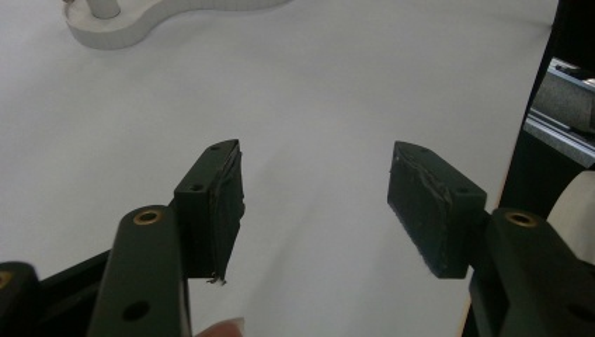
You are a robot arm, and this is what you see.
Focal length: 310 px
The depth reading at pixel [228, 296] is 0.160 meters.
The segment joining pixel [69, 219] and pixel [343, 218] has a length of 0.157 meters.
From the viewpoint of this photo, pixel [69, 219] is 0.168 meters away.
